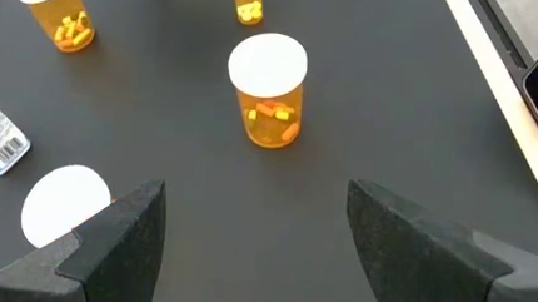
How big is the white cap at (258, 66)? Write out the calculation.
Real span ≈ 4.6 cm
Opposite edges: (228, 66), (307, 66)
Span in pixels = 307 - 228 = 79 px
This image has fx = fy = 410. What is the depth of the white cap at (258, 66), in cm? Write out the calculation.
Distance = focal length · real span / span in pixels = 410 · 4.6 / 79 = 23.9 cm
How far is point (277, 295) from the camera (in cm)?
22.7
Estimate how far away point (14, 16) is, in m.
0.415
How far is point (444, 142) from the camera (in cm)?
26.1
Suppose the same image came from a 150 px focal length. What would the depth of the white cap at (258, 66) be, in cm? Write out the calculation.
Distance = focal length · real span / span in pixels = 150 · 4.6 / 79 = 8.7 cm
